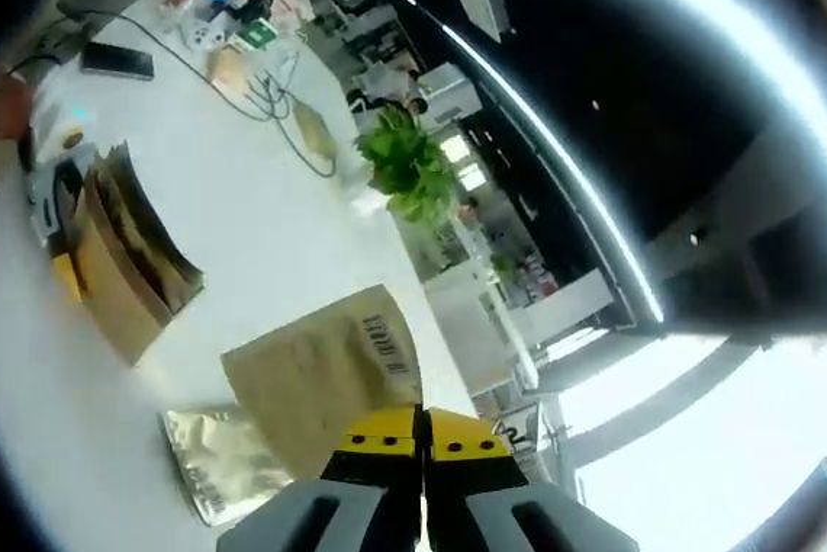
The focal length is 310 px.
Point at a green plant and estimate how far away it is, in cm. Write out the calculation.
Position in the image: (412, 173)
Opposite edges: (383, 192), (438, 144)
Span in the image = sqrt((438 - 383)^2 + (192 - 144)^2) = 73 px
Actual span: about 20.1 cm
Depth = focal length * actual span / span in the image = 310 * 20.1 / 73 = 85.4 cm
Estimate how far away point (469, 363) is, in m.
1.084
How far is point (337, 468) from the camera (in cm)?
6.5
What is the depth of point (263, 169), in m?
0.543
